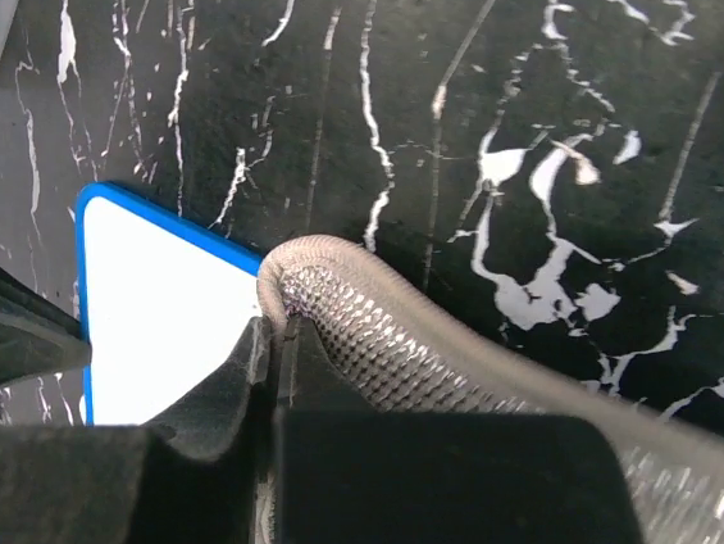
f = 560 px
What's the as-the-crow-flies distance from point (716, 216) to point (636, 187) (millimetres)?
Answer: Approximately 13mm.
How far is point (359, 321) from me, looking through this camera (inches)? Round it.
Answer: About 5in.
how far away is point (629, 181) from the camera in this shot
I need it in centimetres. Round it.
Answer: About 11cm from the camera.
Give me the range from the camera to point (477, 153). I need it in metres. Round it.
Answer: About 0.12m from the camera.
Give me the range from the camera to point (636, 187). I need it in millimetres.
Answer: Its depth is about 106mm.
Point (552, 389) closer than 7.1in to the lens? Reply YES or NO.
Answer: YES
